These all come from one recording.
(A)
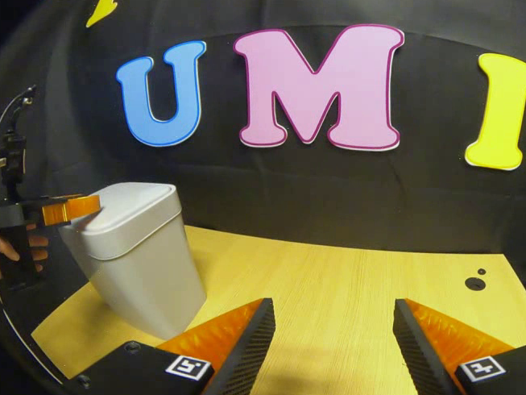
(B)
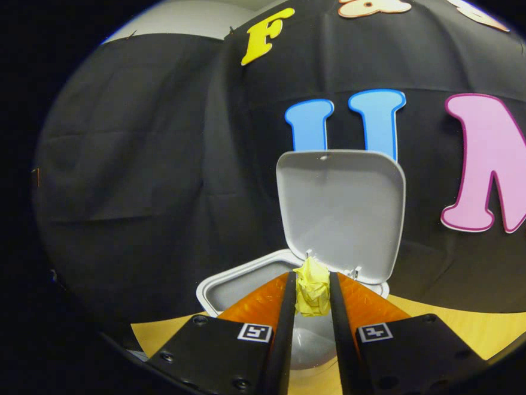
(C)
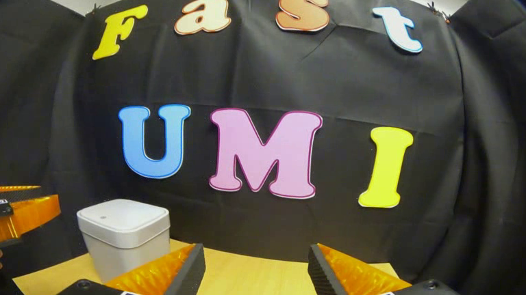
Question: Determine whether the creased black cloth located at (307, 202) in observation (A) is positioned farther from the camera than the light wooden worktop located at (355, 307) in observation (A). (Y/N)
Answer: Y

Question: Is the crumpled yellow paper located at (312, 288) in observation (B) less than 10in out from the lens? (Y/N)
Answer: Y

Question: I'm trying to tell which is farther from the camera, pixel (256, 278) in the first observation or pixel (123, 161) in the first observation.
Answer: Looks like pixel (123, 161) in the first observation.

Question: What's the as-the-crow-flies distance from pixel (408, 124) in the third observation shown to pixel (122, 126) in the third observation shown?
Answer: The distance is about 41.1in.

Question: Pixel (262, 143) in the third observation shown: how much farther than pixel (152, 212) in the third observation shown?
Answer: 7.9in farther.

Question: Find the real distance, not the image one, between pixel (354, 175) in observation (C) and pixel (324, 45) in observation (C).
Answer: About 19.2in apart.

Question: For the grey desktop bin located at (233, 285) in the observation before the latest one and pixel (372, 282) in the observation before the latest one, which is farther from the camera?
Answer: It's the grey desktop bin located at (233, 285) in the observation before the latest one.

